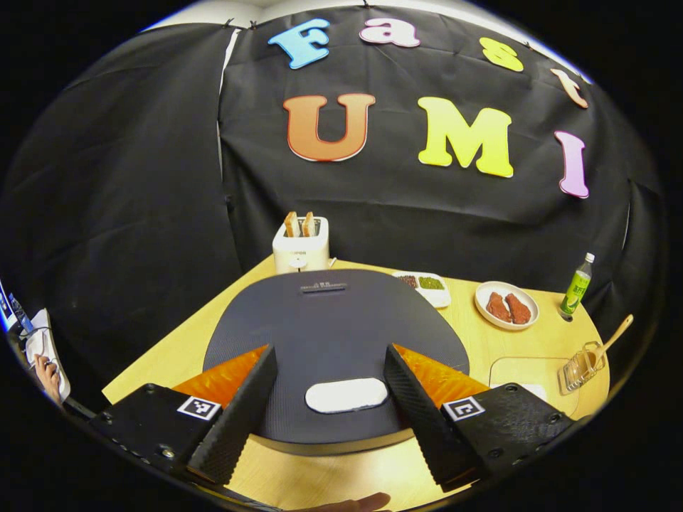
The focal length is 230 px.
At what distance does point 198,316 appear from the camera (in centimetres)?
43.6

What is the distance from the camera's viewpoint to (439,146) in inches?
24.77

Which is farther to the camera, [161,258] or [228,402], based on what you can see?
[161,258]

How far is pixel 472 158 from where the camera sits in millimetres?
612

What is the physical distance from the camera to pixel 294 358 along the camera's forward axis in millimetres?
151

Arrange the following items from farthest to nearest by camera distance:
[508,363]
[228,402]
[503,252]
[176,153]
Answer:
[503,252]
[176,153]
[508,363]
[228,402]

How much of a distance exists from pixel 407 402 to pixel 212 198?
897 mm

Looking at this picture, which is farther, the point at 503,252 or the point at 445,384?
the point at 503,252

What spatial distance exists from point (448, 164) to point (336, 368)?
76.4 centimetres

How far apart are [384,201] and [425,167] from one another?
199mm

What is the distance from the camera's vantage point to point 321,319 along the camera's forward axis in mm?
197

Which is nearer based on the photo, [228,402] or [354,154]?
[228,402]

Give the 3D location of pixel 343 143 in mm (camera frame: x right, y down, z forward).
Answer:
(10, -436, 685)

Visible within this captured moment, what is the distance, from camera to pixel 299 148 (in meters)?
0.707

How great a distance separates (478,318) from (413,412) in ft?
1.618

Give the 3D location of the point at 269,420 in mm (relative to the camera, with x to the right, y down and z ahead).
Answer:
(-43, 114, 98)

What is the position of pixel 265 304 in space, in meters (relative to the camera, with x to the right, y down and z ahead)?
(-0.077, 0.055, 0.216)

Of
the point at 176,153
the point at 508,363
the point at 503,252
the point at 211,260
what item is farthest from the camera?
the point at 211,260

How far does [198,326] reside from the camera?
0.406m

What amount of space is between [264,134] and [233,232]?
1.544ft

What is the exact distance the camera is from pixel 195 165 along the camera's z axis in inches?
24.89

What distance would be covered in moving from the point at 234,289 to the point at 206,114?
0.746 meters

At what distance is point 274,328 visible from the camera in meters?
0.182
